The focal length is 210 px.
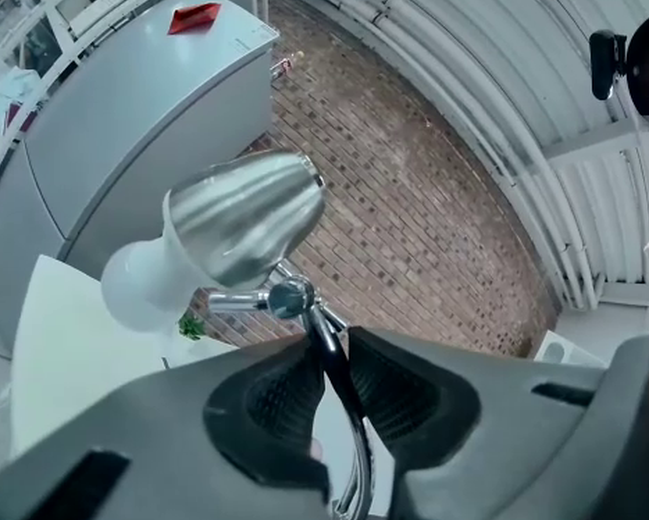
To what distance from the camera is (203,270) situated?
7.3 centimetres

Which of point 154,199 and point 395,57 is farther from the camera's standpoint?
point 395,57

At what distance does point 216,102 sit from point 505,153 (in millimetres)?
1747

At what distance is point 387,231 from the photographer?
46.51 inches

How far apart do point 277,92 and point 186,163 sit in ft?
2.496

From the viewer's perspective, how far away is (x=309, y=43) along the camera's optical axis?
3.261ft

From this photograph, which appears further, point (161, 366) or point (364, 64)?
point (364, 64)

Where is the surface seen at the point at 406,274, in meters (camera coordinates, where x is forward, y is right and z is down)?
(1.224, 0.493, 0.096)

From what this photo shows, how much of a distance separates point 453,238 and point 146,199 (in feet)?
5.459

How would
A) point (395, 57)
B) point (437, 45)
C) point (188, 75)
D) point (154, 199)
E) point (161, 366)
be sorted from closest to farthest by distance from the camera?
point (161, 366)
point (188, 75)
point (154, 199)
point (437, 45)
point (395, 57)

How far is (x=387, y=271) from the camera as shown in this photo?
3.929ft

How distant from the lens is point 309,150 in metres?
1.062

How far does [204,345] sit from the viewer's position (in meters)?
0.541

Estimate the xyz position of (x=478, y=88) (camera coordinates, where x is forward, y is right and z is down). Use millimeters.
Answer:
(851, 972, -1039)

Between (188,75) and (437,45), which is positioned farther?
(437,45)

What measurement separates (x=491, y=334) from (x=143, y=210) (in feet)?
7.591

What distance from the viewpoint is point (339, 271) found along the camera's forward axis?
114.3 cm

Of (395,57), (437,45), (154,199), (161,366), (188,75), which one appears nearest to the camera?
(161,366)

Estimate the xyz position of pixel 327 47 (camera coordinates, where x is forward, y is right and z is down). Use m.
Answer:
(1.020, 0.006, -1.462)

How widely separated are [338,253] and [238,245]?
3.494 feet

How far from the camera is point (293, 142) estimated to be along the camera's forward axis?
3.421 ft

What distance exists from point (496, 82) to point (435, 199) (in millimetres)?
1093

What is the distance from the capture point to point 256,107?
0.707 metres
